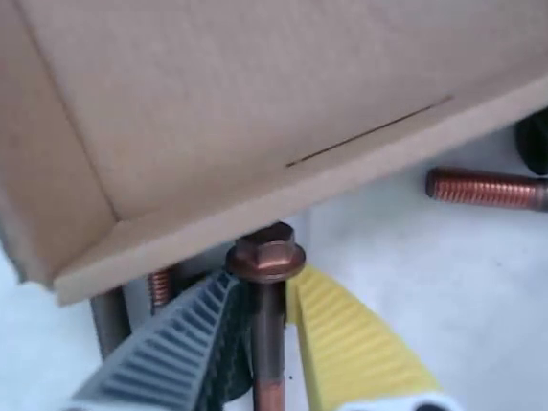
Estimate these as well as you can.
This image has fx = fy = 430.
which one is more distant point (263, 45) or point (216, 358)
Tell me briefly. Point (263, 45), by depth.
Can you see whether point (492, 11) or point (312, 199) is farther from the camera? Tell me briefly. Point (492, 11) lies farther out.
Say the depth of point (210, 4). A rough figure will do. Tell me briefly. The camera is 0.12 meters from point (210, 4).
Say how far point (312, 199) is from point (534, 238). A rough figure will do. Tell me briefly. Just about 0.08 meters.
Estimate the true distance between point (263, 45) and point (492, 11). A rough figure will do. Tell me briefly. The distance is about 0.07 meters.
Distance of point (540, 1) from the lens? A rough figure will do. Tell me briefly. Around 0.12 meters.
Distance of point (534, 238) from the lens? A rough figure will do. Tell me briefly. Around 0.13 meters.
